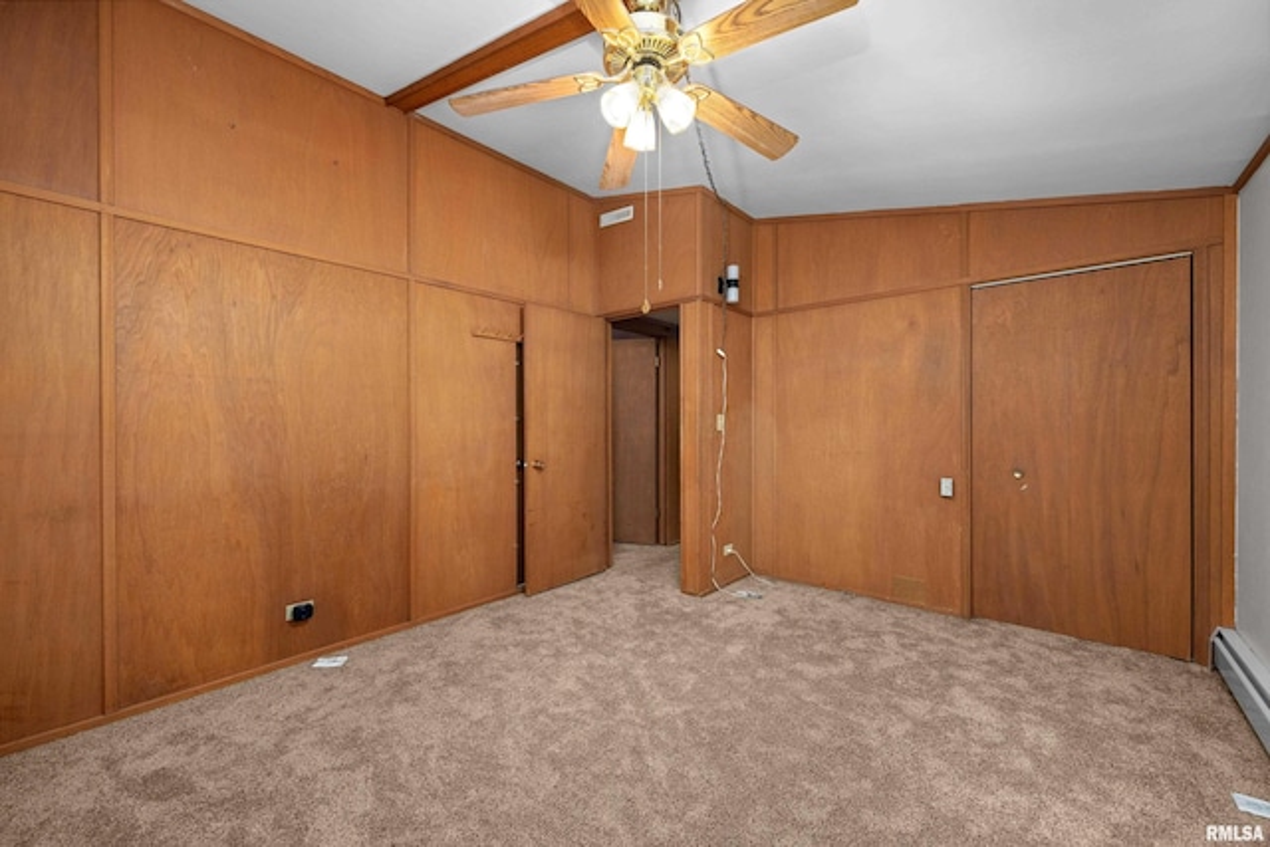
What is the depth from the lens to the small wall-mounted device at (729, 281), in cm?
405.9
